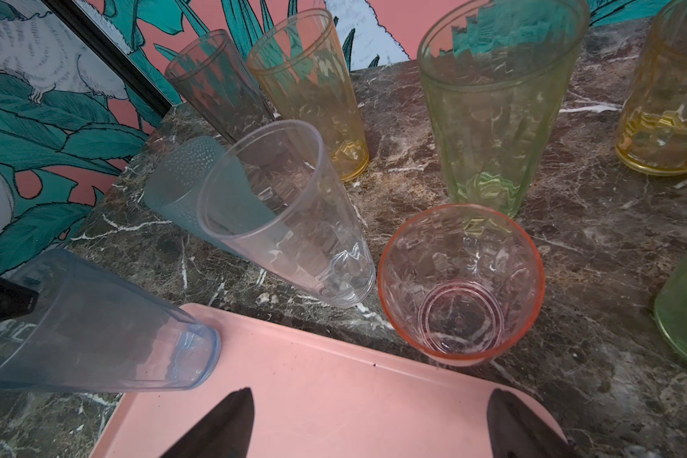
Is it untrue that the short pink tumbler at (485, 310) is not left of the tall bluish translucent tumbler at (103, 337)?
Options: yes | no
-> no
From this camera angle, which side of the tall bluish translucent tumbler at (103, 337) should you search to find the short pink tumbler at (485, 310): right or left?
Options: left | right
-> right
